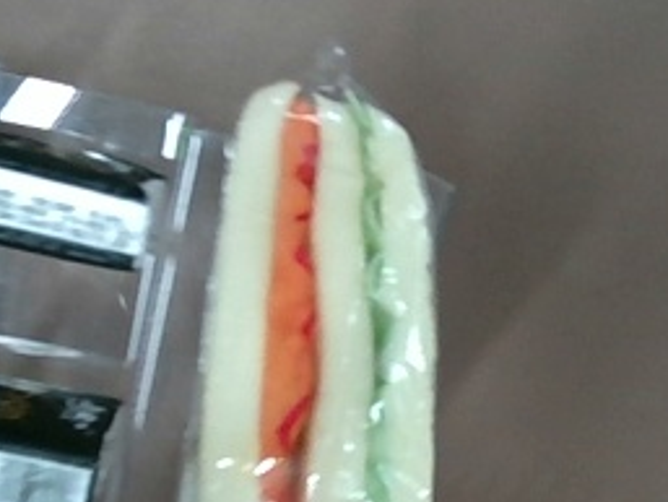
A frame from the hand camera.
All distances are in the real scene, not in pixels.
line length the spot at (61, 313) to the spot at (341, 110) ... 0.21 meters
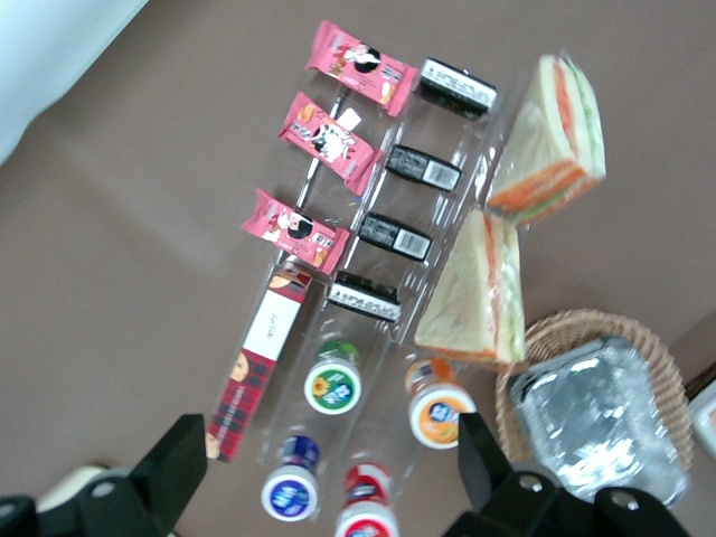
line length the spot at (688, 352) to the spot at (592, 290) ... 0.17 meters
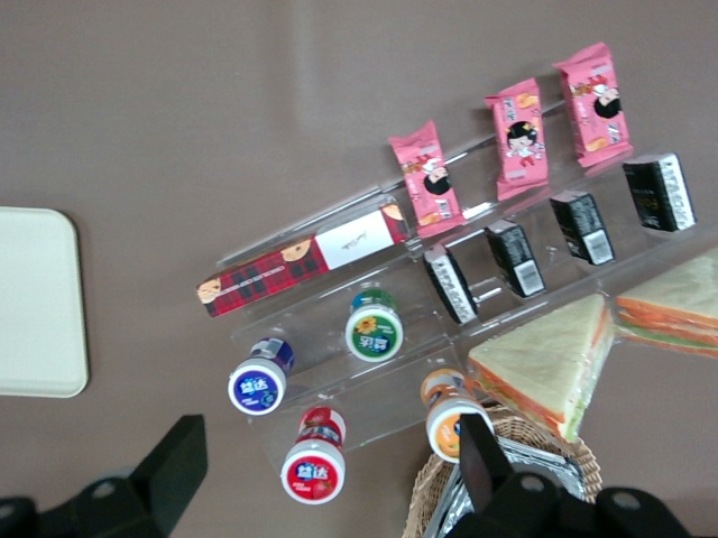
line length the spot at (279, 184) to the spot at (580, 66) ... 0.37 meters
